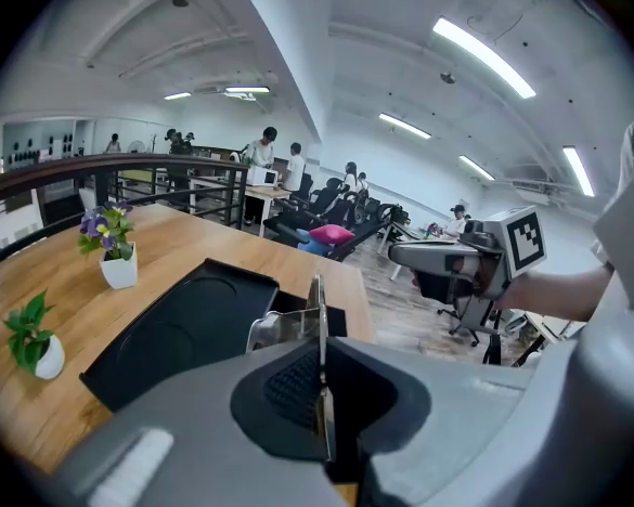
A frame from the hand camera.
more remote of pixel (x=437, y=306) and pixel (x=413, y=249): pixel (x=437, y=306)
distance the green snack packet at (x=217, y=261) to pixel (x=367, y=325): no green snack packet in view
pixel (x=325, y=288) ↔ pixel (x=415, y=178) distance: 4859 millimeters
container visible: yes
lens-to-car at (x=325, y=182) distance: car not found
